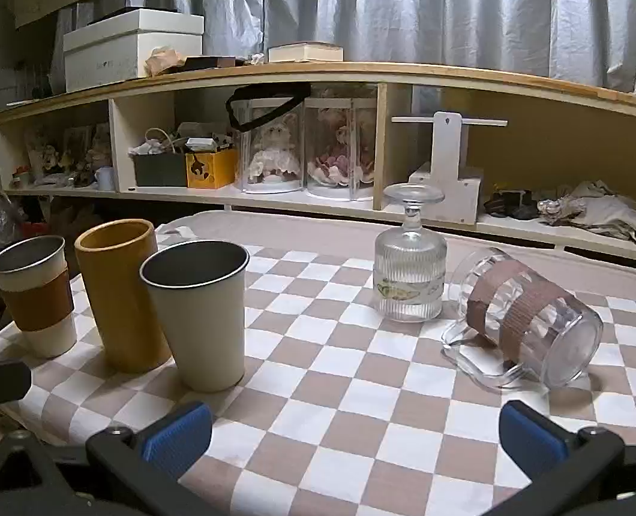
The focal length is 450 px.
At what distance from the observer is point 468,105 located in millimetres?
938

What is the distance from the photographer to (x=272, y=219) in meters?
0.84

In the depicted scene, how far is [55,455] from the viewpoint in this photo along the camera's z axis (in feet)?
0.25

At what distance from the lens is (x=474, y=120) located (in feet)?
2.38

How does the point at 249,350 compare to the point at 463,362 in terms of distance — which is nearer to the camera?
the point at 463,362

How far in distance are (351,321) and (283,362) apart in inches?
3.54

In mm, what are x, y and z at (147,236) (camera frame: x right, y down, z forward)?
(-137, -19, 342)

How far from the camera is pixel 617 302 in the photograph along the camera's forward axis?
1.416 feet

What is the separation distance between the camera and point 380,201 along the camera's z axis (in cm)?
85.3

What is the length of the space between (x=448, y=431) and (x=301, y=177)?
78.9 cm

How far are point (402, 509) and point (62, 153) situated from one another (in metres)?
1.61

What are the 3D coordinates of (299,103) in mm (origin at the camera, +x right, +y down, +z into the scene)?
(-46, -342, 952)

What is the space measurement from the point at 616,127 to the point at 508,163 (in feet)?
0.91

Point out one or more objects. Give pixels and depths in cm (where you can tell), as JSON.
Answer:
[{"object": "long wooden shelf", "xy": [529, 165], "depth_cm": 91.9}, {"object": "table", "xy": [349, 399], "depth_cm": 33.0}, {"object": "clear stemmed glass", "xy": [409, 261]}]

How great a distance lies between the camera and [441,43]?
98.1 centimetres

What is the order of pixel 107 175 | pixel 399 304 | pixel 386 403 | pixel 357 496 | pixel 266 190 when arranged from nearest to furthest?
pixel 357 496, pixel 386 403, pixel 399 304, pixel 266 190, pixel 107 175

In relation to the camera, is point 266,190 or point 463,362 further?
point 266,190

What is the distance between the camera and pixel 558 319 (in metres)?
0.30
